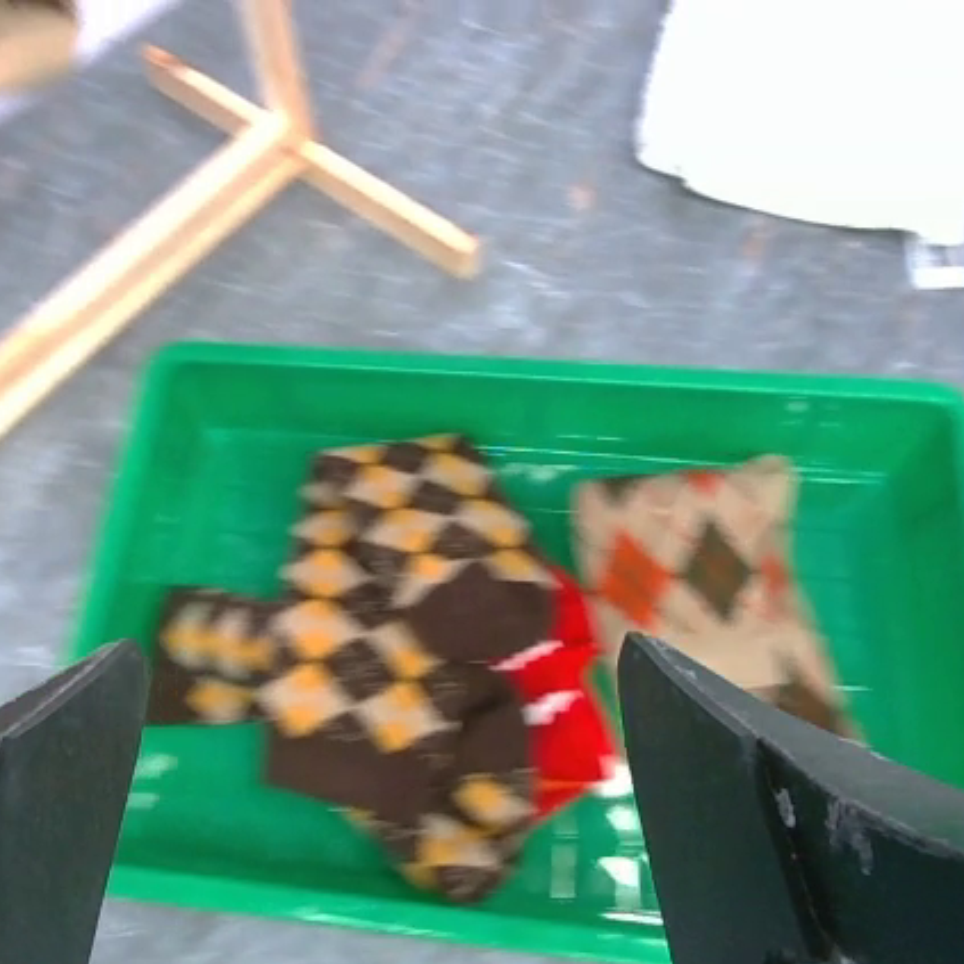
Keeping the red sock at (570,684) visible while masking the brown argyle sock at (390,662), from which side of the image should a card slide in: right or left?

left

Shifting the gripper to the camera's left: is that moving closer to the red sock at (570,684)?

no

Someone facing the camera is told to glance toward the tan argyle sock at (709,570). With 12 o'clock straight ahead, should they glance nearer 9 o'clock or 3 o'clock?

9 o'clock

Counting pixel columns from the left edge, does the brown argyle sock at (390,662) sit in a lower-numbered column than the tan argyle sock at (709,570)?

yes

